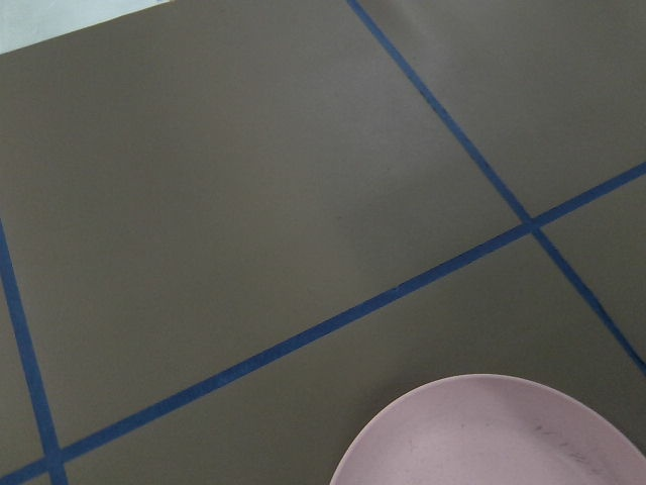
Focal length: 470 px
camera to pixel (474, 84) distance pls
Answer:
18.5 in
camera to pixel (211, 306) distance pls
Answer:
14.4 in
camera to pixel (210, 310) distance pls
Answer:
14.3 in
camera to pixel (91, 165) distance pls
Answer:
16.4 in
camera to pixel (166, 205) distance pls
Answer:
15.8 in
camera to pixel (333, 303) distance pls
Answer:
14.5 in
